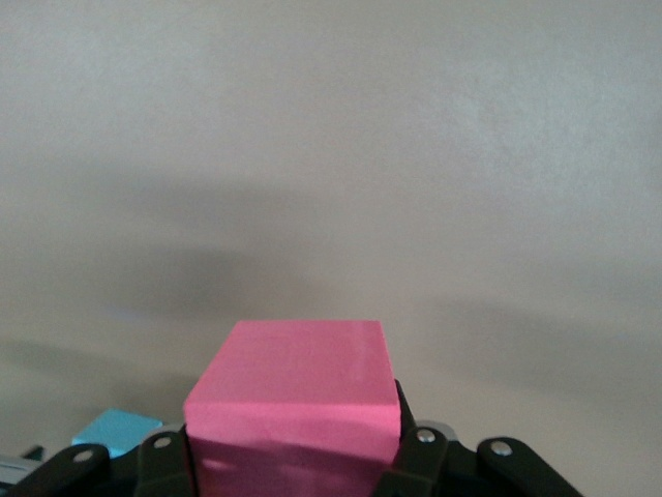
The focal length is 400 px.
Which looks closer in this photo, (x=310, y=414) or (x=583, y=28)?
(x=310, y=414)

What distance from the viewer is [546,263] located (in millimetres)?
348

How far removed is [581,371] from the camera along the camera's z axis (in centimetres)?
36.7

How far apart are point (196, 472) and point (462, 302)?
0.968 feet

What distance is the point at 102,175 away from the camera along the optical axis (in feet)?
1.196

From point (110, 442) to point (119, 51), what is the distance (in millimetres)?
352

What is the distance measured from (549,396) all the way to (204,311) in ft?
1.112

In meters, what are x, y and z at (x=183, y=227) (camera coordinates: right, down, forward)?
(-0.138, -0.021, 0.368)

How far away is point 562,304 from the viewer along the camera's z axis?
0.355 m

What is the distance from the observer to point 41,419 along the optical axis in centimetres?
43.4

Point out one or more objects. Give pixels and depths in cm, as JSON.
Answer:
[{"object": "pink block", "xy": [295, 399], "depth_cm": 10.8}]

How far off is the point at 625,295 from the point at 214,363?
0.367 meters

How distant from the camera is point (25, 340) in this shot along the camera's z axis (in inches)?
16.26

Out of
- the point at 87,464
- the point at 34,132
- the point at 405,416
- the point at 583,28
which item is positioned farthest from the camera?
the point at 34,132

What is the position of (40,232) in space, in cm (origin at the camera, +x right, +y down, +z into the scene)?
(-28.3, -1.7, 38.4)

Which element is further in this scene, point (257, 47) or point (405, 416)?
point (257, 47)

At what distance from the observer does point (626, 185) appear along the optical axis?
1.073ft

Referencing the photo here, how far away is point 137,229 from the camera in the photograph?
1.225 ft
